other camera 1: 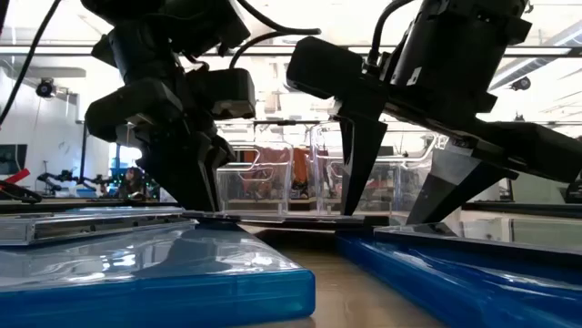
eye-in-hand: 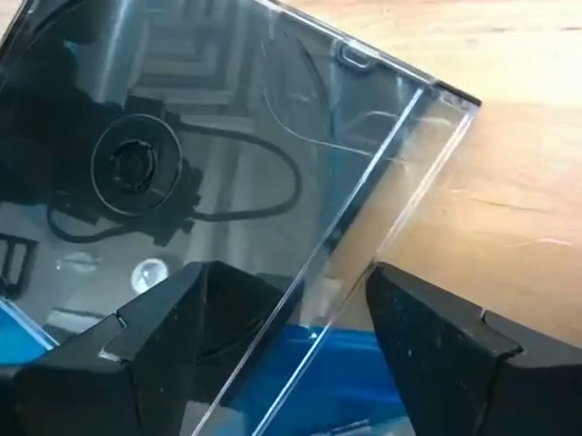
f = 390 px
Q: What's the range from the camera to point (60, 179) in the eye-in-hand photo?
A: Approximately 128 mm
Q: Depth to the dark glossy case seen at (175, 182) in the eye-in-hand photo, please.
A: Approximately 121 mm
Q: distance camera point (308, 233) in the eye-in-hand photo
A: Approximately 113 mm
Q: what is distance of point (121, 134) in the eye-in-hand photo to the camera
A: Approximately 124 mm
